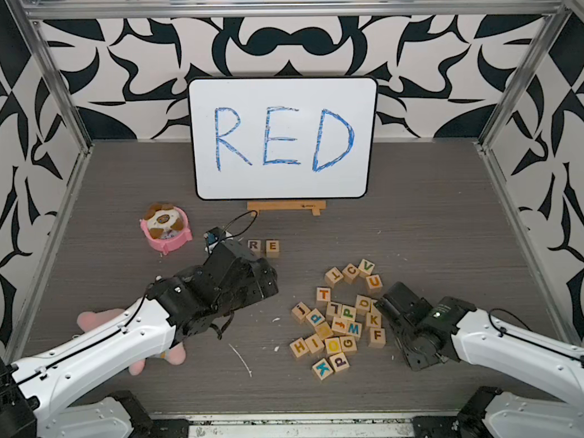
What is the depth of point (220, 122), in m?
0.952
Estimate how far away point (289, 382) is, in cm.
82.6
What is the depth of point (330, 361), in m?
0.823
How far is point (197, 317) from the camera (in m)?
0.572
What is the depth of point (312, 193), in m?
1.023
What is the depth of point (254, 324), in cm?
89.8
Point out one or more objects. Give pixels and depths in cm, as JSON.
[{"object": "wooden block letter H", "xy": [299, 346], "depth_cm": 84.0}, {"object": "wooden block letter V", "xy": [365, 268], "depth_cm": 94.8}, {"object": "wooden block letter C", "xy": [351, 272], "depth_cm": 93.8}, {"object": "wooden block letter J", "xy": [302, 310], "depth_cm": 88.6}, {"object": "white dry-erase board", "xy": [252, 137], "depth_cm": 97.1}, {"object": "wooden block letter K", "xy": [323, 368], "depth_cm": 81.1}]
